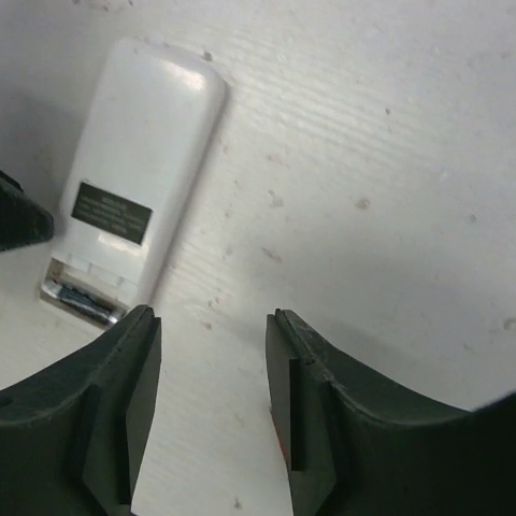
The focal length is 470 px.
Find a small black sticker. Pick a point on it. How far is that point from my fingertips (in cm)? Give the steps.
Where the fingertips would meet: pixel (211, 314), depth ≈ 14.9 cm
Small black sticker: pixel (102, 209), depth ≈ 20.9 cm
Forward = object depth - fingertip depth = 20.9 - 14.9 = 6.0 cm
Right of the fingertips ≈ -5.0 cm
Down from the fingertips ≈ -4.0 cm
Total distance = √(forward² + right² + down²) = √(6.0² + (-5.0)² + (-4.0)²) = 8.8 cm
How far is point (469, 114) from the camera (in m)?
0.185
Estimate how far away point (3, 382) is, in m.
0.254
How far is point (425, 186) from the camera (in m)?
0.192
